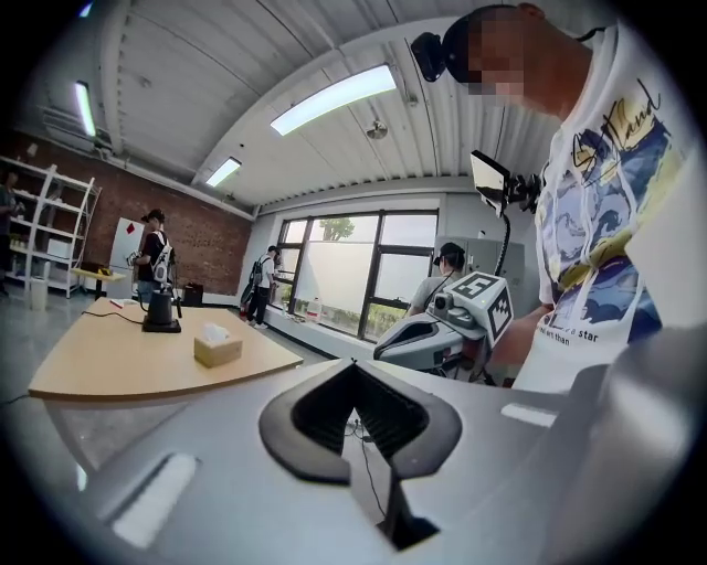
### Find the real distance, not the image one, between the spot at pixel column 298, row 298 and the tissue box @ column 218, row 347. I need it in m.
Approx. 2.92 meters.

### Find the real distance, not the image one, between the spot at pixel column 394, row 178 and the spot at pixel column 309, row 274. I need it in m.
Approx. 2.31 meters.

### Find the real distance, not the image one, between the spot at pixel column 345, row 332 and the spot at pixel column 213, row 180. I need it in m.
Approx. 3.46 meters.

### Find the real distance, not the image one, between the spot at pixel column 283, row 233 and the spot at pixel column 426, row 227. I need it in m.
Approx. 3.23 meters.

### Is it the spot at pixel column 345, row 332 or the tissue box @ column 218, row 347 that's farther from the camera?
The spot at pixel column 345, row 332.

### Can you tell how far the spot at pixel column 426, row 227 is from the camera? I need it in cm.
Approx. 233 centimeters.

